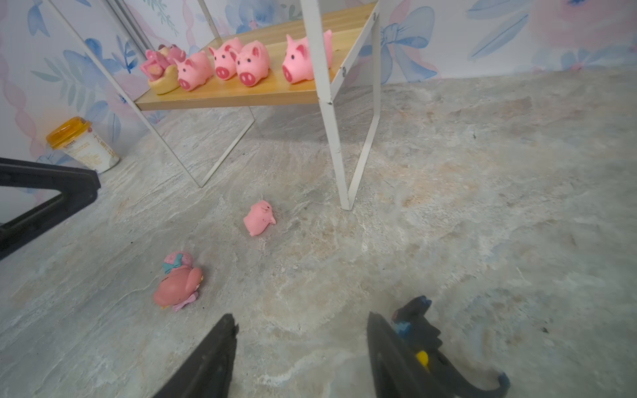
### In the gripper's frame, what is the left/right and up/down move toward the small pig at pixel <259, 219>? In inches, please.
2.5 in left / 2.7 in down

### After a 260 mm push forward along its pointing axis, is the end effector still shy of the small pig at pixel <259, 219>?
No

